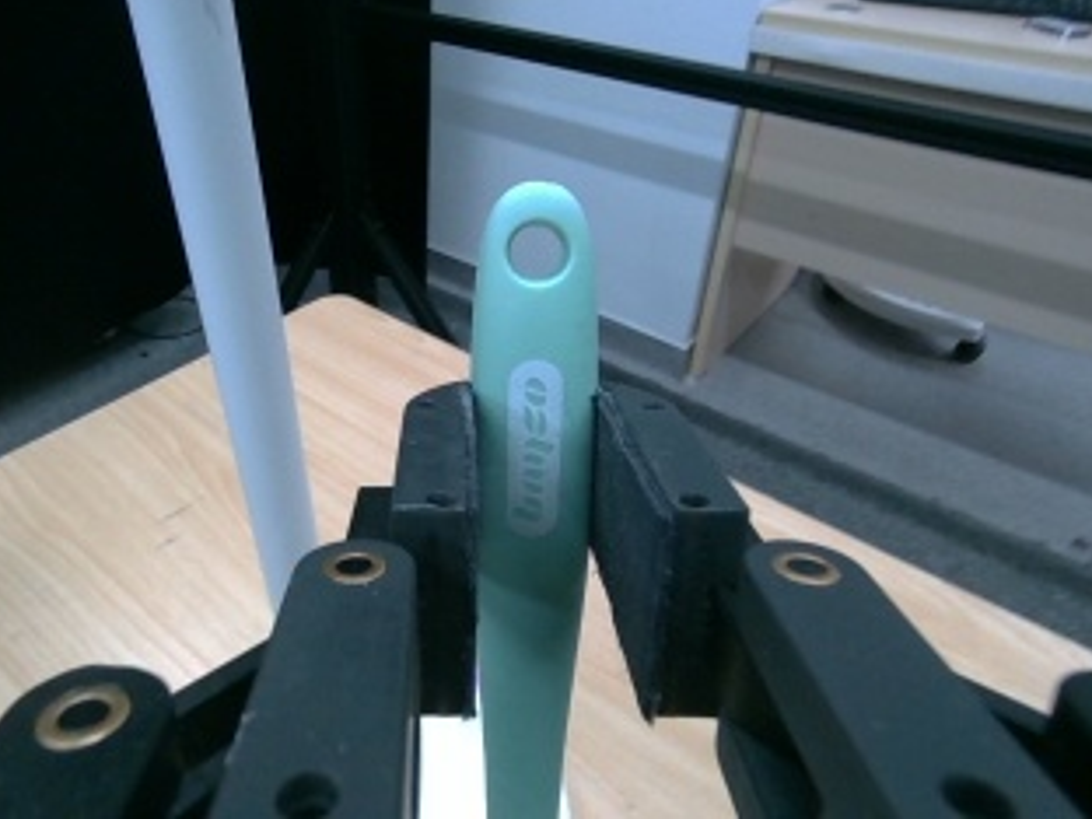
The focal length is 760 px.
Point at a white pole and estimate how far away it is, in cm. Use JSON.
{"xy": [183, 19], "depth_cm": 14.0}
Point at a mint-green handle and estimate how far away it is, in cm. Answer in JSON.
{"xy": [533, 348], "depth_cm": 9.9}
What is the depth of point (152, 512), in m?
0.513
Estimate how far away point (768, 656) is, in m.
0.064
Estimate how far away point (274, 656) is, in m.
0.059
